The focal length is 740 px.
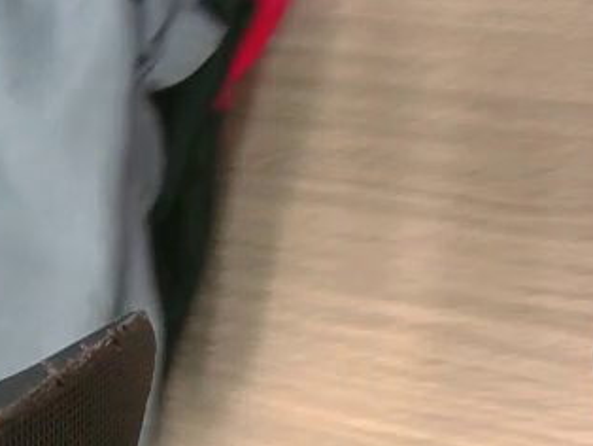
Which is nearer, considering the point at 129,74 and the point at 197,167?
the point at 129,74

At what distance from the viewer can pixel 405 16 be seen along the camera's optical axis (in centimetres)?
27.4

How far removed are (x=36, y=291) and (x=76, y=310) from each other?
18mm

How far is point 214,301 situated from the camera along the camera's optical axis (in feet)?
1.052

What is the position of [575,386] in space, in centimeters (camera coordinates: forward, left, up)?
(25.4, -10.0, -5.9)

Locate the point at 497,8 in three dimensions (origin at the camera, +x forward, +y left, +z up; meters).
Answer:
(0.258, -0.071, 0.076)

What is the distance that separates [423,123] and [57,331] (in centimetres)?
14.8

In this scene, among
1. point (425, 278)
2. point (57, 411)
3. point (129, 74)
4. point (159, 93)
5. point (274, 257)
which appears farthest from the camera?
point (274, 257)

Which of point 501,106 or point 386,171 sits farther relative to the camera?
point 386,171

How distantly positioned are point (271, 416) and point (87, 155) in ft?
0.442

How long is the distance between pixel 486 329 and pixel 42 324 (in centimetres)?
15.7

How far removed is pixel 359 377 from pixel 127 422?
0.167 m

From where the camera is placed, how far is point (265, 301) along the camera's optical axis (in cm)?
31.0

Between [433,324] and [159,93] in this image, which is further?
[433,324]

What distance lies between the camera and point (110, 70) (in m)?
0.236

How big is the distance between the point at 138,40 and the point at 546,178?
143 mm

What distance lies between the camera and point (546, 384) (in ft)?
0.850

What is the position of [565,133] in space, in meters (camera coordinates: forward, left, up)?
(0.250, -0.094, 0.032)

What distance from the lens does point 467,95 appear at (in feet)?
0.870

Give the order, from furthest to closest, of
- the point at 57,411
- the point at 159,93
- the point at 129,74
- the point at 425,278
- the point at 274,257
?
the point at 274,257 > the point at 425,278 > the point at 159,93 > the point at 129,74 > the point at 57,411

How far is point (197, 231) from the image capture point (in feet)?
0.972

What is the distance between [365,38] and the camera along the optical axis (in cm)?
28.2

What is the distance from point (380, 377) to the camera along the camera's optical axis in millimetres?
289
